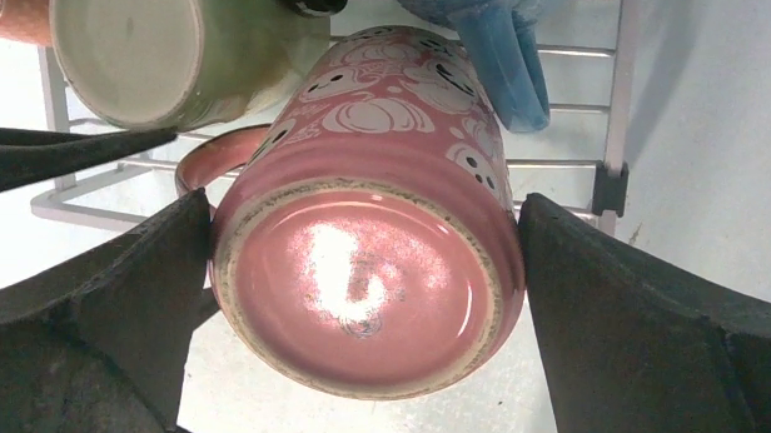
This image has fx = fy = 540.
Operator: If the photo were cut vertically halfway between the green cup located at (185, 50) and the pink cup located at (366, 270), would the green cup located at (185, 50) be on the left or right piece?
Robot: left
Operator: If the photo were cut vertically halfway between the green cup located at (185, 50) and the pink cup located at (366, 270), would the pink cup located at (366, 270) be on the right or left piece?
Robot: right
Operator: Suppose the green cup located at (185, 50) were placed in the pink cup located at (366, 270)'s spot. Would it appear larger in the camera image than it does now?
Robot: yes
